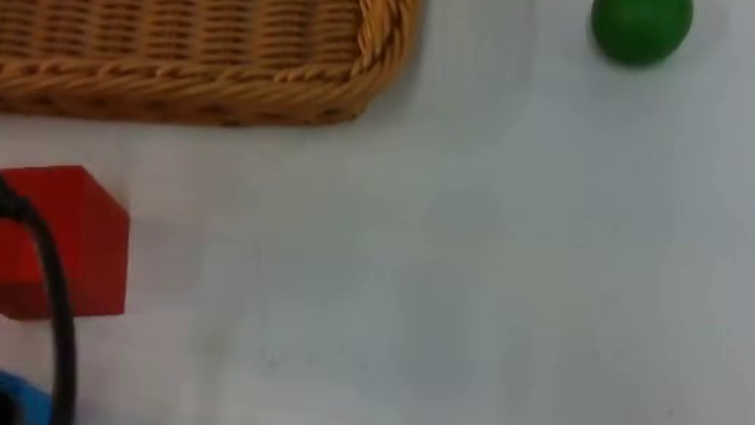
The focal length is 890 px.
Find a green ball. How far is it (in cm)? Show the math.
Pixel: (643, 12)
Endpoints: (591, 14), (692, 14)
Size in pixels = 692 - 591 = 101 px
Actual size ~ 4.3 cm
Depth = focal length * actual size / size in pixels = 890 * 4.3 / 101 = 37.9 cm
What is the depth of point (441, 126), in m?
0.410
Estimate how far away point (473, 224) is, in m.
0.395
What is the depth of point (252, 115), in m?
0.390
